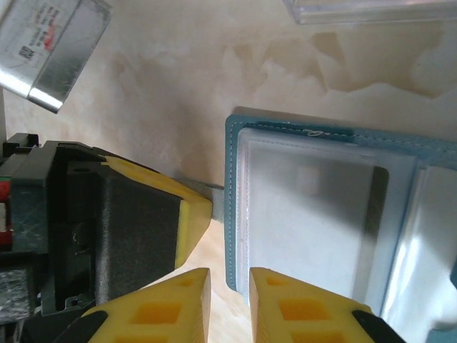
From the hand camera's perspective, the card holder at x=319, y=196 is offset from the gripper centerline by 17mm up.
The TCP must translate sideways to align with the card holder at x=319, y=196, by 35mm to the right.
Along the tool axis, the card holder at x=319, y=196 sits beyond the tool tip by 27mm.
